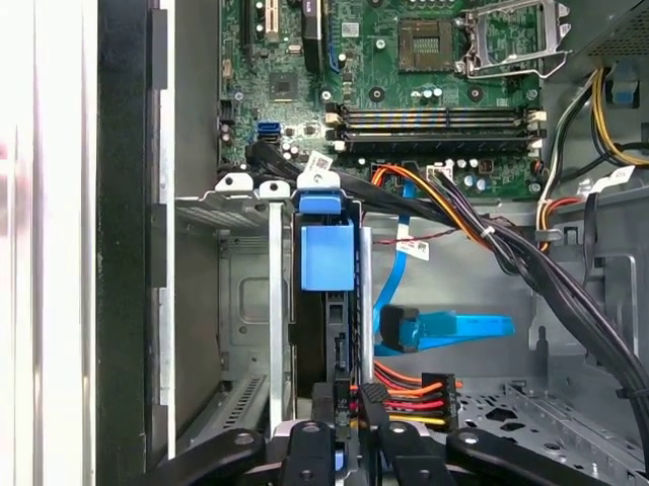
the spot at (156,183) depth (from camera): 15 cm
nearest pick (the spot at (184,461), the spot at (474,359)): the spot at (184,461)
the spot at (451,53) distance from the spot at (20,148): 35 cm
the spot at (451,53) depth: 31 cm
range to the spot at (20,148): 33 cm
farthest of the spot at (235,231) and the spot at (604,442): the spot at (235,231)
